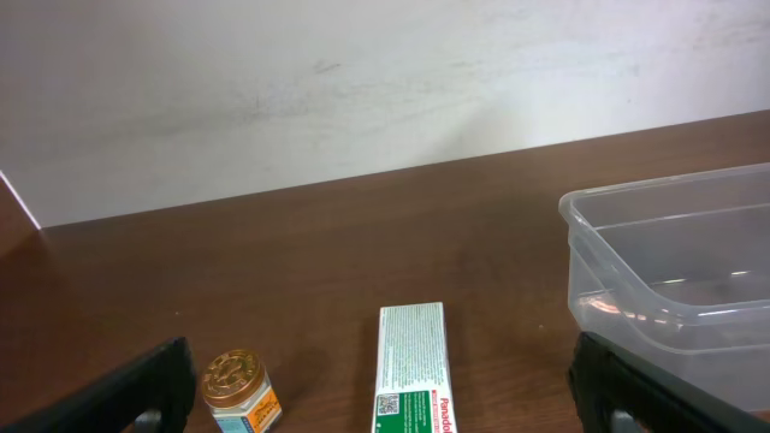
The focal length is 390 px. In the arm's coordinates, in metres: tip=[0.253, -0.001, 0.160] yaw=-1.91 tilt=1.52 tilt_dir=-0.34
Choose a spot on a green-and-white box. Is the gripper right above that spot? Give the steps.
Green-and-white box: at (413, 395)
Going straight down, the gripper lands: below the picture
Error right in the picture ~ -0.002 m
Error up in the picture ~ 0.093 m
Picture right, in the arm's axes = (cos(yaw), sin(yaw)) = (cos(-1.91), sin(-1.91)) = (-0.333, -0.943)
Picture up, in the arm's axes = (-sin(yaw), cos(yaw)) = (0.943, -0.333)
Move = error right * picture right + error up * picture up = -0.002 * (-0.333, -0.943) + 0.093 * (0.943, -0.333) = (0.088, -0.029) m
Target = tip + move = (0.253, -0.001) + (0.088, -0.029) = (0.341, -0.030) m
Distance to move = sqrt(0.088**2 + (-0.029)**2) = 0.093 m
Lined up (within 0.02 m)? 0.093 >= 0.02, so no
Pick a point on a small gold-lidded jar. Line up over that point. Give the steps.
Small gold-lidded jar: at (238, 395)
Going straight down, the gripper lands: below the picture
Error right in the picture ~ -0.107 m
Error up in the picture ~ 0.088 m
Picture right, in the arm's axes = (cos(yaw), sin(yaw)) = (cos(-1.91), sin(-1.91)) = (-0.333, -0.943)
Picture up, in the arm's axes = (-sin(yaw), cos(yaw)) = (0.943, -0.333)
Move = error right * picture right + error up * picture up = -0.107 * (-0.333, -0.943) + 0.088 * (0.943, -0.333) = (0.119, 0.072) m
Target = tip + move = (0.253, -0.001) + (0.119, 0.072) = (0.372, 0.071) m
Distance to move = sqrt(0.119**2 + 0.072**2) = 0.139 m
Lined up already (within 0.02 m)? 0.139 >= 0.02, so no
